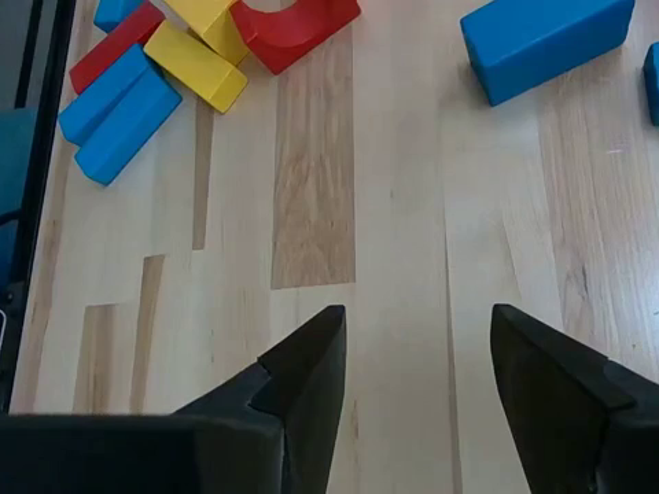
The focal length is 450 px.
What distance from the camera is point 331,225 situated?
0.219 metres

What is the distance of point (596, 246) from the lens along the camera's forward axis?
16.4 cm

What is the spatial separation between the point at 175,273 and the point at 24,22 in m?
2.517

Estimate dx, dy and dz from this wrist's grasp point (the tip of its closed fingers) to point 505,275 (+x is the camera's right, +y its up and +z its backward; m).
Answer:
(0.051, 0.008, -0.070)

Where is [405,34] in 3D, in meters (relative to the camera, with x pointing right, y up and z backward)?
(0.040, 0.110, -0.227)

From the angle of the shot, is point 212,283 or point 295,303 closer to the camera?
point 295,303

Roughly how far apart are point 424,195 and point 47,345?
0.807 feet

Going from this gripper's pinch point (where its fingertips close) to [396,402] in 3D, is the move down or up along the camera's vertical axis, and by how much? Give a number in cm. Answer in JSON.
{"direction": "down", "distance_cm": 4.6}

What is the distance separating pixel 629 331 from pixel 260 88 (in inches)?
8.73

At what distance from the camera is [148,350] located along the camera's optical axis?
251 millimetres

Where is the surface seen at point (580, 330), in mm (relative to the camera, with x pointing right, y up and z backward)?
(96, -32, -160)

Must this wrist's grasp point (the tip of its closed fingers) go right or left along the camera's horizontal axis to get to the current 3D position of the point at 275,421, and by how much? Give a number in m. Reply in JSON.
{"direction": "left", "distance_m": 0.028}

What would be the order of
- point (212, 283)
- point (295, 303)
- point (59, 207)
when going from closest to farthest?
point (295, 303)
point (212, 283)
point (59, 207)

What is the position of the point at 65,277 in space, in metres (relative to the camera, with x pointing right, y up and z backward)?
(-0.165, -0.020, -0.294)

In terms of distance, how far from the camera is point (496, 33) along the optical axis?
0.172 meters

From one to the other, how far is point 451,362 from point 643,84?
5.50 inches

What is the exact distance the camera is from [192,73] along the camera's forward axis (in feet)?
0.871

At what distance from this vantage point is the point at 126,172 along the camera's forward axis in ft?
0.962

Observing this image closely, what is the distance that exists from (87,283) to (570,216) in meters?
0.271

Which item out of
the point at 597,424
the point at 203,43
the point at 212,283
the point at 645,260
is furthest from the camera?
the point at 203,43

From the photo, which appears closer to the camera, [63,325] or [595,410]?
[595,410]

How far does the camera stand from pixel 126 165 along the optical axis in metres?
0.295

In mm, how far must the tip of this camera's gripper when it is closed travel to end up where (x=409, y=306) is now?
86

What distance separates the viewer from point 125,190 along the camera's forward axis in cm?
28.9

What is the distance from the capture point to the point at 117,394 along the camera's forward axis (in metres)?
0.253

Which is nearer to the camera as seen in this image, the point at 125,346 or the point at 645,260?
the point at 645,260

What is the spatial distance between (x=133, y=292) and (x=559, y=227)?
0.228 metres
